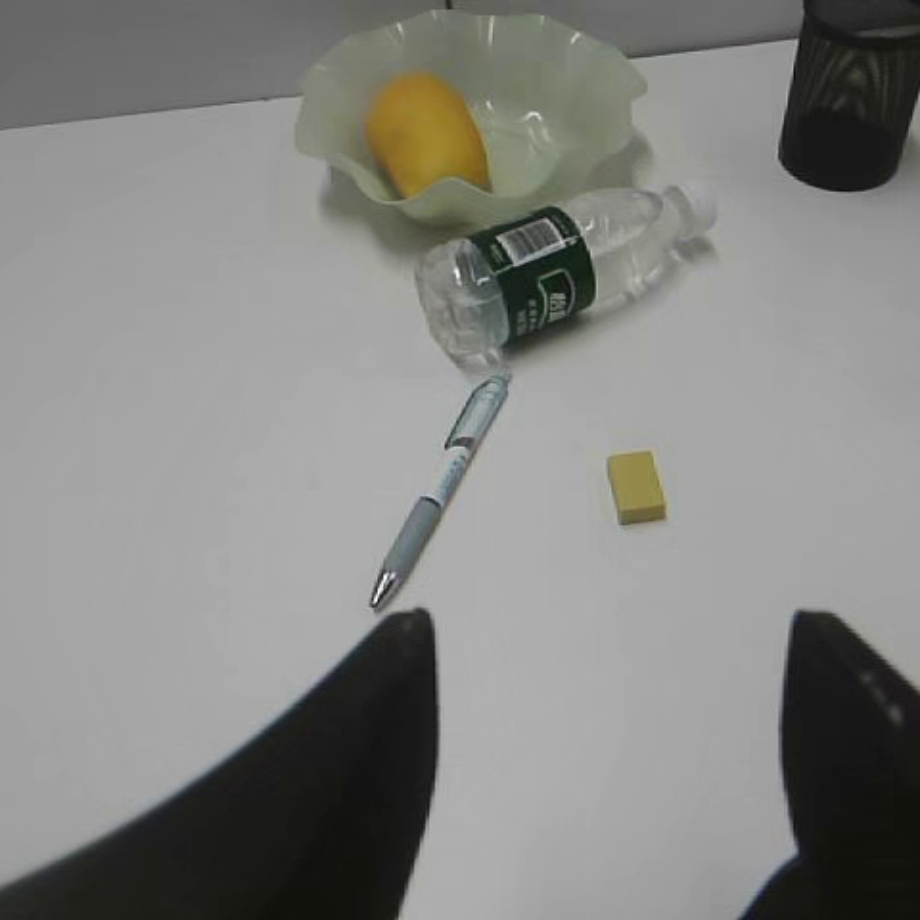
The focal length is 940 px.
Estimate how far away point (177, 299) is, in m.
0.53
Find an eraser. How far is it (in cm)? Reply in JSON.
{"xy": [631, 470], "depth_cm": 43.4}
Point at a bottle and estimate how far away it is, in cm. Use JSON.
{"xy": [495, 286], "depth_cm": 46.4}
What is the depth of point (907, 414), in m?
0.47
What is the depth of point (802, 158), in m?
0.60
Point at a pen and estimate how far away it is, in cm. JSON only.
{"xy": [485, 401], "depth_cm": 47.1}
